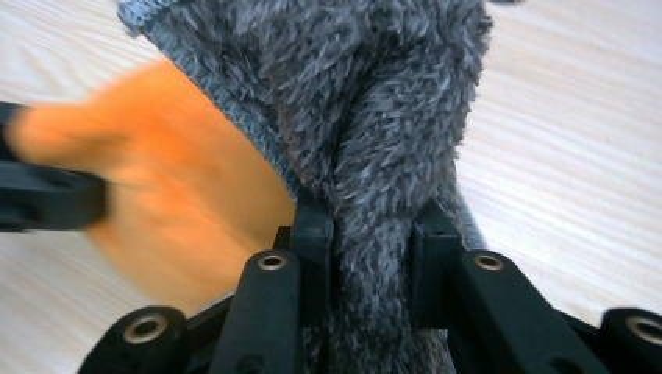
(1) Along the viewing direction, how far away is the point at [453, 30]? Report lengths in millimeters.
Solution: About 73 millimetres
(2) Estimate, in the real 3D scene, the distance from the grey fuzzy cloth seen at [375, 117] to the point at [644, 178]. Report lengths in millimeters.
Solution: About 239 millimetres
(3) distance the point at [430, 44] and the point at [614, 206]
Report lengths in millimeters.
Solution: About 210 millimetres
